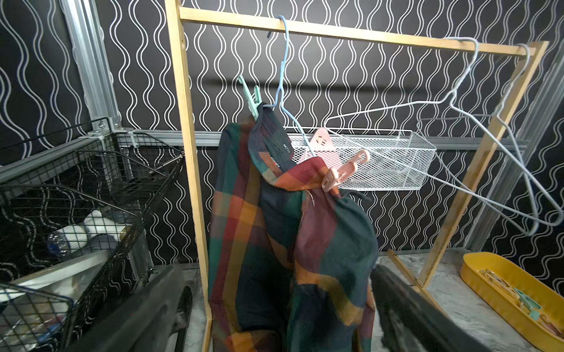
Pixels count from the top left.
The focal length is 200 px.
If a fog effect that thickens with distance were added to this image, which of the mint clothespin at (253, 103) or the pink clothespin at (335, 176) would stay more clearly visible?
the pink clothespin
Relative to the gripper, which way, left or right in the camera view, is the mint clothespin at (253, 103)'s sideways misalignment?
left
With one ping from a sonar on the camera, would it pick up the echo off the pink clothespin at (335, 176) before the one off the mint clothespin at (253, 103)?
yes
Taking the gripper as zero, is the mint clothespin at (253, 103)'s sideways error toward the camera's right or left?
left
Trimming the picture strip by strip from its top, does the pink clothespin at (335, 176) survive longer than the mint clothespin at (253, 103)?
yes
